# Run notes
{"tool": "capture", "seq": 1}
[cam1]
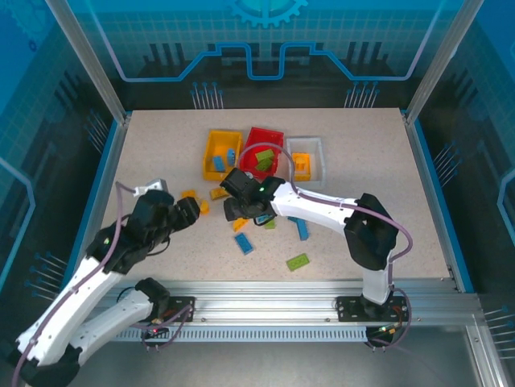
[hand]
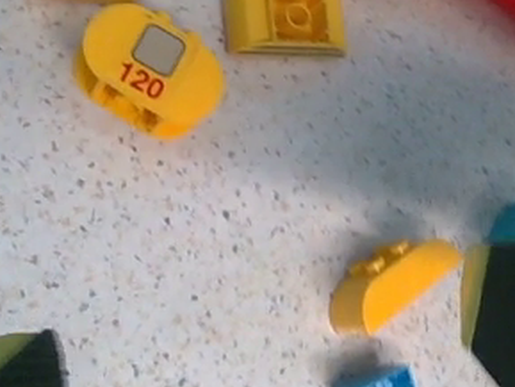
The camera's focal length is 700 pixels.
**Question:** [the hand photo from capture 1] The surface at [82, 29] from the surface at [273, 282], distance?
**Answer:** ~14.6cm.

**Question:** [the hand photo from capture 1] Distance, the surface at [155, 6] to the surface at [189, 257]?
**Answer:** ~12.0cm.

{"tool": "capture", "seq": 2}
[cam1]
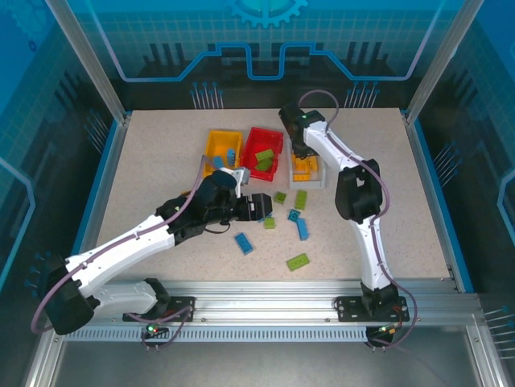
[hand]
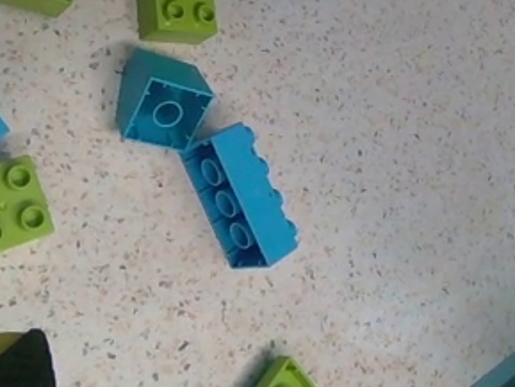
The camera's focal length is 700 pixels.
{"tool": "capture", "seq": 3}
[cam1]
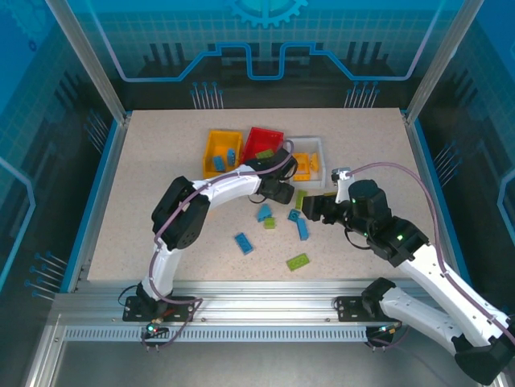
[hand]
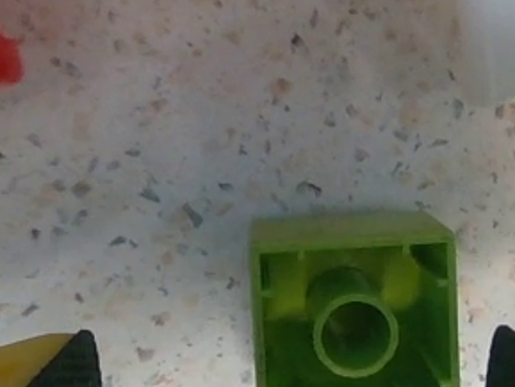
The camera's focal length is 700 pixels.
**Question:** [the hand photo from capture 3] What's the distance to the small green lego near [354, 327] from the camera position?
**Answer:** ~11.9cm.

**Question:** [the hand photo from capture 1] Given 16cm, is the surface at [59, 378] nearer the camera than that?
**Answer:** Yes.

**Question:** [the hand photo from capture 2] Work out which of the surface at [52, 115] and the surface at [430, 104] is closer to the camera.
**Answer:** The surface at [52, 115].

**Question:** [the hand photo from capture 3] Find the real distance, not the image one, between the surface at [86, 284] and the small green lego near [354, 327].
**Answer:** ~5.0cm.

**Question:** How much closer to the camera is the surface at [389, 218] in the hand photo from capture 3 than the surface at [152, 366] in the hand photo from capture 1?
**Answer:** 18.2cm.

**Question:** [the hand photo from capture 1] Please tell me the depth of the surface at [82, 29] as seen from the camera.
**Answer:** ~31.3cm.

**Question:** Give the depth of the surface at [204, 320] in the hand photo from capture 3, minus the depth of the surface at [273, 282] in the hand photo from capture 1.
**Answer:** -19.6cm.

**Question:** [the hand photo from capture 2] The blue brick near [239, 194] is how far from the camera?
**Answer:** ~30.8cm.

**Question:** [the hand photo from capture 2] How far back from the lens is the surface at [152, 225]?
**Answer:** ~31.6cm.

